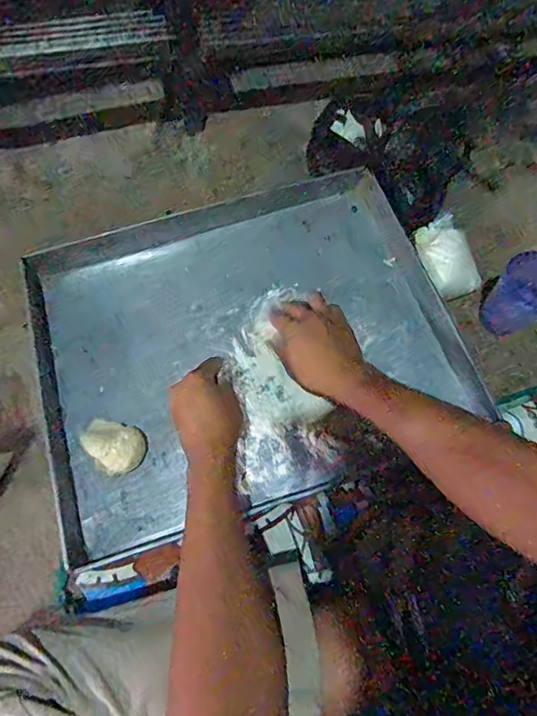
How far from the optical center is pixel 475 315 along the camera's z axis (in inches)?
25.48

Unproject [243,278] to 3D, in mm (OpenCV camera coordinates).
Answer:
(-36, -116, 690)

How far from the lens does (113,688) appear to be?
0.368 meters

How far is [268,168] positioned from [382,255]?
24.8cm

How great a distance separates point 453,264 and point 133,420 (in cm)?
47.0

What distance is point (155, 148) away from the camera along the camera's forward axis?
77.8cm

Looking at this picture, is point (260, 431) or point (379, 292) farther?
point (379, 292)

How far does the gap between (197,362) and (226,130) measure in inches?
15.46

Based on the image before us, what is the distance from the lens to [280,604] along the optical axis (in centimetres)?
41.8

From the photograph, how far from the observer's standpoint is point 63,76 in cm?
69.3

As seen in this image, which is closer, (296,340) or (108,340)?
(296,340)

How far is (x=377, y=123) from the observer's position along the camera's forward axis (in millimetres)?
683

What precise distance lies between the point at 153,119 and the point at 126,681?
0.747 m

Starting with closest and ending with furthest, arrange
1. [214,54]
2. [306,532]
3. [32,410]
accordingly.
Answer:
[306,532], [32,410], [214,54]

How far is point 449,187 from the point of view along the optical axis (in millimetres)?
664

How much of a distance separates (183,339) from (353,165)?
1.210 ft

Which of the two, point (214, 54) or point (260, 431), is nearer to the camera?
point (260, 431)

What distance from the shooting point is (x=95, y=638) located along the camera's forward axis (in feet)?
1.276

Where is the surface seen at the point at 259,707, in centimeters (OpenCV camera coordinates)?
(-0.7, 25.8, 35.0)

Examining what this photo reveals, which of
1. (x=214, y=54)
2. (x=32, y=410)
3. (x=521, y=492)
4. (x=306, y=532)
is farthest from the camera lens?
(x=214, y=54)

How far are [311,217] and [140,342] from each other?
308 mm

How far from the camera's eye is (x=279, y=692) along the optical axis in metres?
0.370

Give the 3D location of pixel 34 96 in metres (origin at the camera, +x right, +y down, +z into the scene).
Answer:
(-0.342, -0.382, 0.694)
